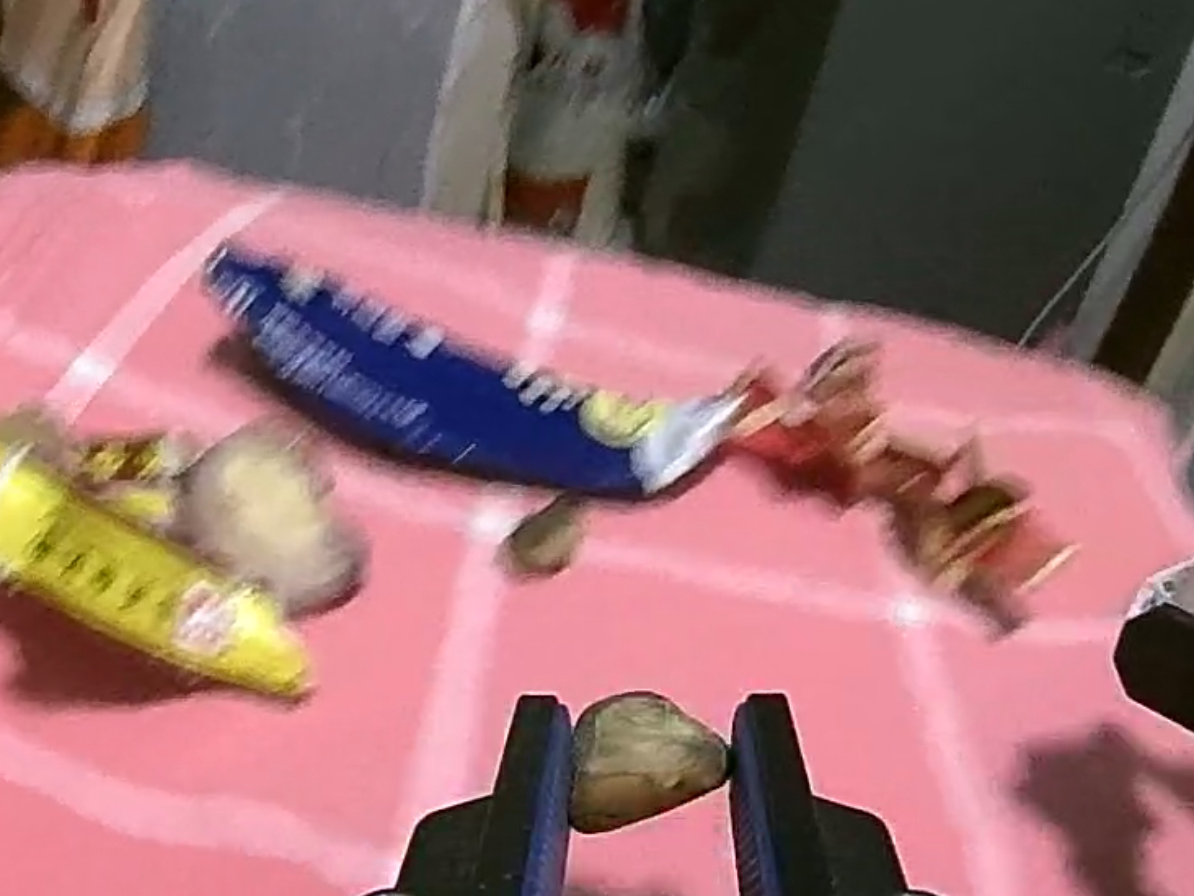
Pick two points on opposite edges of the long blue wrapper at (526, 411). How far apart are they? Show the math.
Real span: about 12.2 cm
Opposite edges: (242, 327), (703, 464)
Span in pixels = sqrt((703 - 242)^2 + (464 - 327)^2) = 481 px
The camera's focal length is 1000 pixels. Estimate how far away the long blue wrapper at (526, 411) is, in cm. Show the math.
Depth = focal length * real span / span in pixels = 1000 * 12.2 / 481 = 25.4 cm
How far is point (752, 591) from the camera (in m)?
0.240
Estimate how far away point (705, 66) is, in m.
1.372
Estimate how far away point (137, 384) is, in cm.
22.2
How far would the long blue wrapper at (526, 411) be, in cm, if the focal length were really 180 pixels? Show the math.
Depth = focal length * real span / span in pixels = 180 * 12.2 / 481 = 4.6 cm
